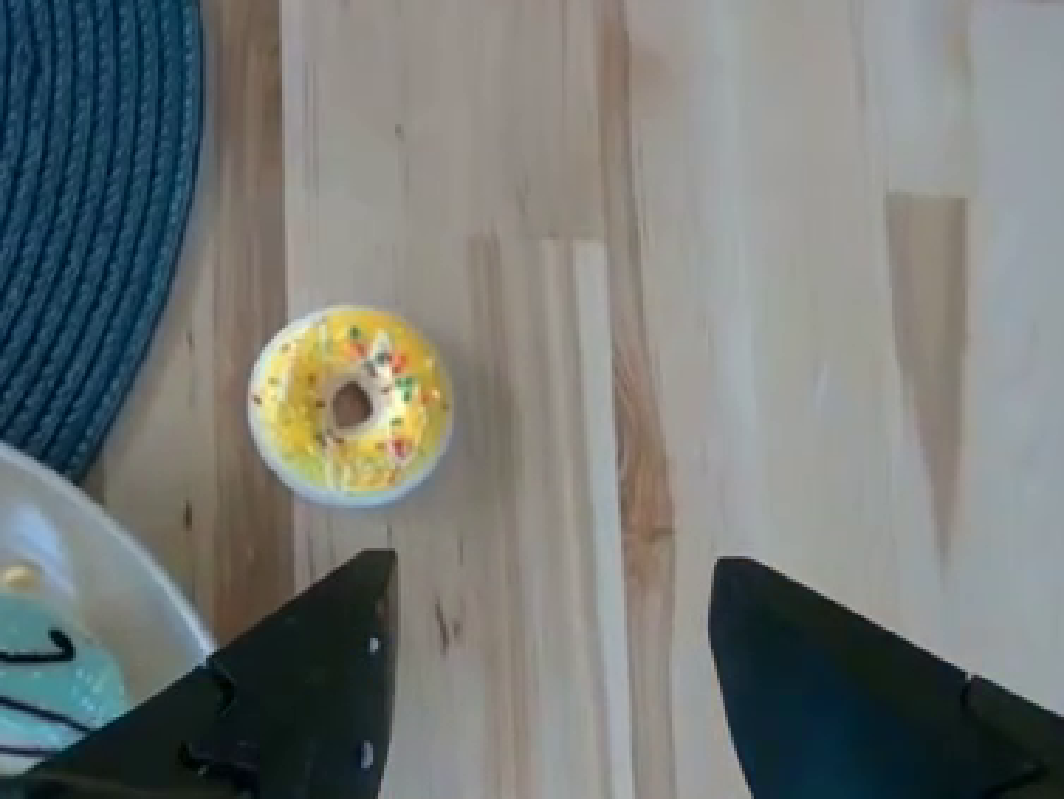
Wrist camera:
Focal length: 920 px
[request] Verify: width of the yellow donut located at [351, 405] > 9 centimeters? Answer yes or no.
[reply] no
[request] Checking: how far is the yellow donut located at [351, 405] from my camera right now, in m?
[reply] 0.23 meters
